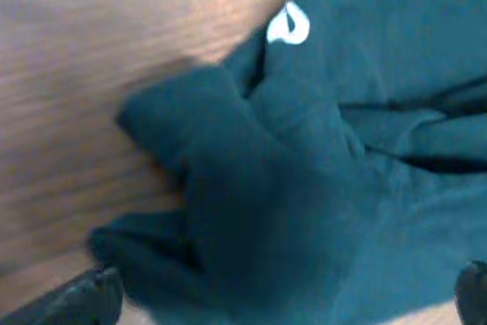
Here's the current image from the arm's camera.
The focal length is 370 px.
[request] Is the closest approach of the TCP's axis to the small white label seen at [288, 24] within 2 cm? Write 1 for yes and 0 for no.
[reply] 0
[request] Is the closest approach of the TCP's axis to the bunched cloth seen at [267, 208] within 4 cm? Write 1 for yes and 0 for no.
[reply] 1
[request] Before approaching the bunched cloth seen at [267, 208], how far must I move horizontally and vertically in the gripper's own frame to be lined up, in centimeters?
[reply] left by 1.0 cm, down by 2.5 cm
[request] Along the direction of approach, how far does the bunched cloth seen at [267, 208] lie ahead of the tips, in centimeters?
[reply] 6.9 cm
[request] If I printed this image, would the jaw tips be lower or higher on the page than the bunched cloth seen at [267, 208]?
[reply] lower
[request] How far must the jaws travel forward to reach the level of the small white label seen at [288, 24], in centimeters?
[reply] 14.2 cm
